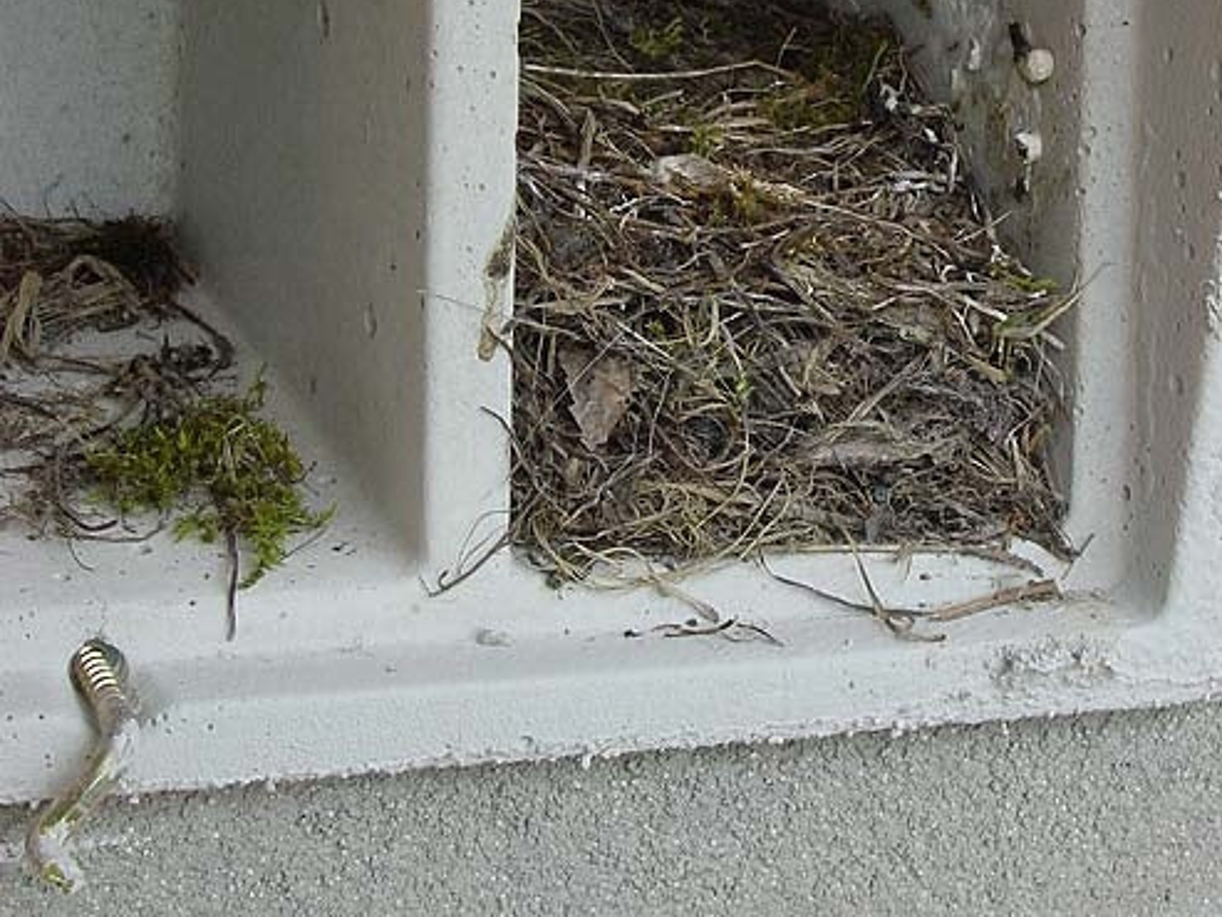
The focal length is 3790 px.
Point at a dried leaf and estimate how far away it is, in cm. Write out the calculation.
Position in the image: (596, 392)
Edges: (583, 348), (603, 444)
Span in the image = sqrt((603 - 583)**2 + (444 - 348)**2) = 98 px
True span ~ 2.9 cm
Depth = focal length * true span / span in the image = 3790 * 2.9 / 98 = 112.2 cm
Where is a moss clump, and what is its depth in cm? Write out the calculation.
Position in the image: (214, 477)
Edges: (92, 452), (330, 511)
Span in the image = sqrt((330 - 92)**2 + (511 - 452)**2) = 245 px
True span ~ 7.3 cm
Depth = focal length * true span / span in the image = 3790 * 7.3 / 245 = 112.9 cm
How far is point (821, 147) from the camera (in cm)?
119.2
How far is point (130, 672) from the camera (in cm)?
105.4
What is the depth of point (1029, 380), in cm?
114.6
